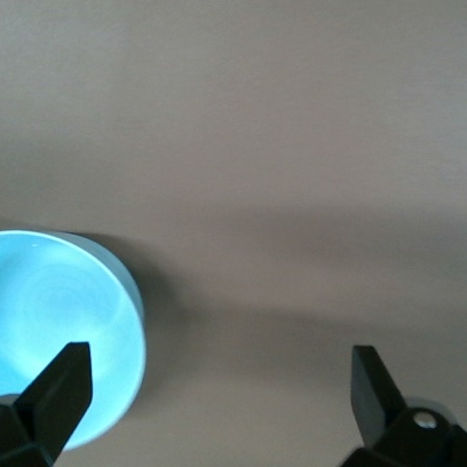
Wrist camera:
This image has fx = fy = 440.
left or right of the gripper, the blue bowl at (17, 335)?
Hmm, left.

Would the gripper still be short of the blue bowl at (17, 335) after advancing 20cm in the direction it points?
no

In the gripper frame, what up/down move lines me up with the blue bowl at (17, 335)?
Move the gripper 3.6cm down.

